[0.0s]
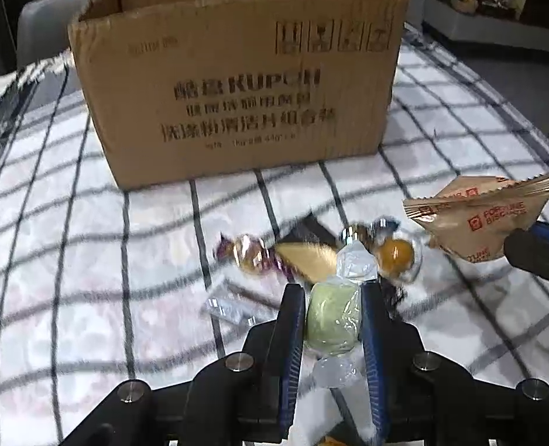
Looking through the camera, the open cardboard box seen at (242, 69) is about 22.4 cm away.
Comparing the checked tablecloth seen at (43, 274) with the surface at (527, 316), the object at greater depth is the checked tablecloth seen at (43, 274).
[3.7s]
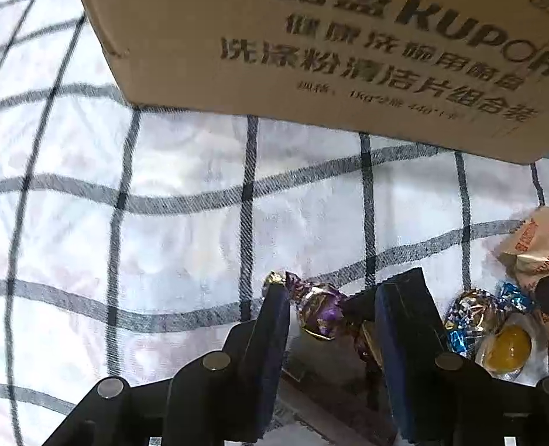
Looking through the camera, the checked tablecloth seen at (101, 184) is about 15.8 cm away.
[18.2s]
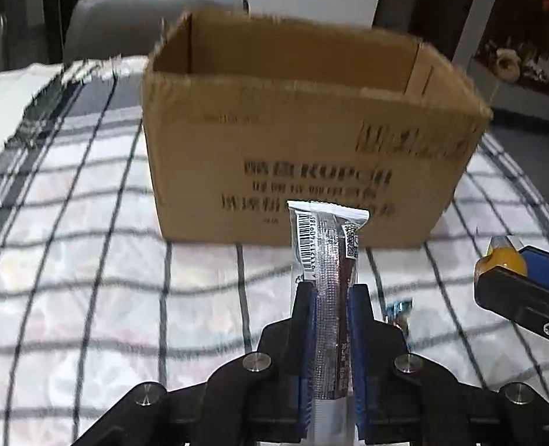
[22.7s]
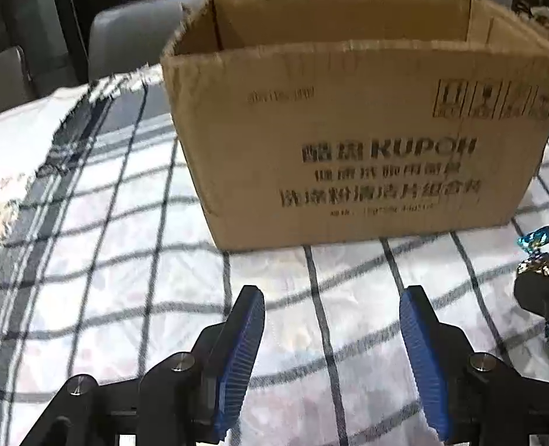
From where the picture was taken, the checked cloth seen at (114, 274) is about 26.6 cm away.
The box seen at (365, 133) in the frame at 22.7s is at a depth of 18.2 cm.
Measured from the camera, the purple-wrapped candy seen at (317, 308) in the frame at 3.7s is 13.6 cm away.
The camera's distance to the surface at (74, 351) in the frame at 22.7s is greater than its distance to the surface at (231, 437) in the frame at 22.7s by 4.4 cm.
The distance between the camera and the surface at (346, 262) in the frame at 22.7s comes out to 24.9 cm.
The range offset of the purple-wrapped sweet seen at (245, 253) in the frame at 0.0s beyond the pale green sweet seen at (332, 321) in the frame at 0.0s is 11.9 cm.
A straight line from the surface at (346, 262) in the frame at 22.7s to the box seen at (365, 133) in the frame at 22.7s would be 10.1 cm long.
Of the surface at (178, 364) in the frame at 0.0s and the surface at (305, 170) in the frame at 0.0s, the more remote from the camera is the surface at (305, 170) in the frame at 0.0s.
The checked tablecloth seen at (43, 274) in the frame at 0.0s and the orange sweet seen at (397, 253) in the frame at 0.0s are 27.2 cm apart.
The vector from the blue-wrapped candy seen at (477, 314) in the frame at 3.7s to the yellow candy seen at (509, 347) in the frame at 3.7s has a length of 2.9 cm.
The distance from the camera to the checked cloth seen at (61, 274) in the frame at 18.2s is 26.4 cm.
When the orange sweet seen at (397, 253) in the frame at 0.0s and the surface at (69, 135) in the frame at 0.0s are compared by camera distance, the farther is the surface at (69, 135) in the frame at 0.0s.
